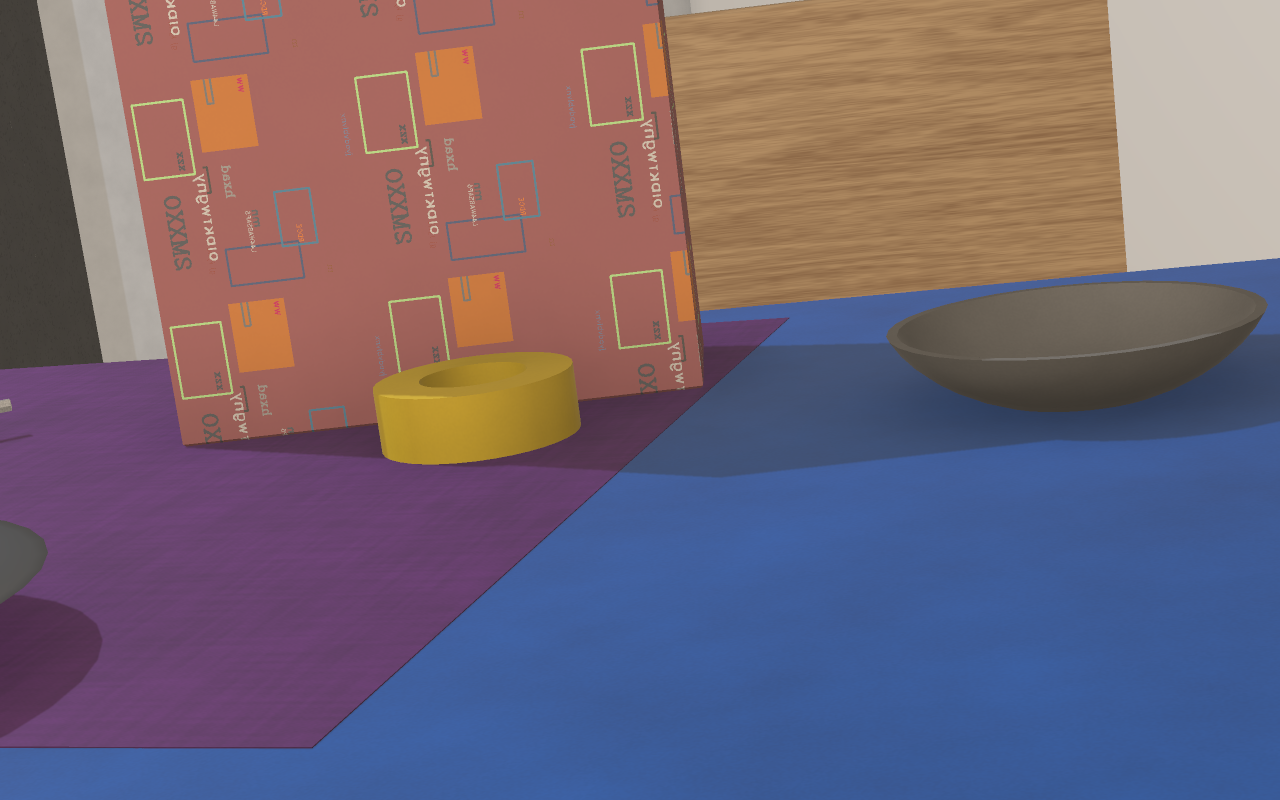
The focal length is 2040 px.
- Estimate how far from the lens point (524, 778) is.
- 35 cm
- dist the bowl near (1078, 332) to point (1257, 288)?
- 11 cm
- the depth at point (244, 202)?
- 62 cm
